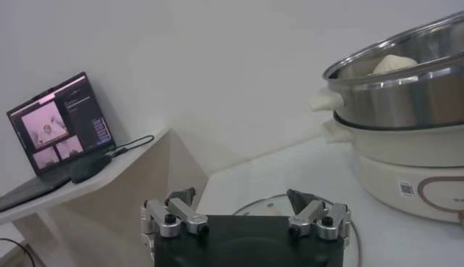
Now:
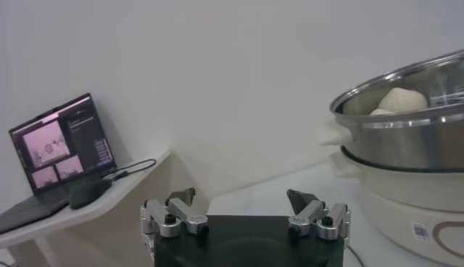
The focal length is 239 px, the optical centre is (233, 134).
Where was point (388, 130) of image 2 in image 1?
[377, 90]
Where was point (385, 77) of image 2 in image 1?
[378, 46]
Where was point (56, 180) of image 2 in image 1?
[57, 160]
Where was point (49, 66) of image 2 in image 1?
[42, 45]
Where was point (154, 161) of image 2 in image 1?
[152, 137]
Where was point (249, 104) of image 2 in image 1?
[245, 79]
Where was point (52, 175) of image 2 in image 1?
[53, 155]
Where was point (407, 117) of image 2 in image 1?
[396, 75]
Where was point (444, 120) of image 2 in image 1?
[431, 76]
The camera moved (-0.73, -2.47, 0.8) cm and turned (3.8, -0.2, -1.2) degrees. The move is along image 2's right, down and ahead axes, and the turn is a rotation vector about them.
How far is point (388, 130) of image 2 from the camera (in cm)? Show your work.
Match in image 1: (377, 90)
Lens distortion: small
Corrected for the turn = (377, 90) rotated by (-3.8, 0.2, 1.2) degrees = (377, 109)
Parallax in y = 109 - 130 = -21 px
Pixels from centre = 109 - 134 = -25 px
Depth = (focal length * move down - pixels from centre * move ahead) / parallax = (239 * (-2.47) - (-25) * 0.8) / (-21) = (-590.33 - (-20)) / (-21) = -570.33 / (-21) = 27.2 cm
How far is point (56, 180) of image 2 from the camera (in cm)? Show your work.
Match in image 1: (57, 160)
Lens distortion: small
Corrected for the turn = (57, 160) rotated by (-3.8, 0.2, 1.2) degrees = (56, 172)
Parallax in y = 172 - 180 = -8 px, too small to triangulate
Depth ≈ 80.3 cm
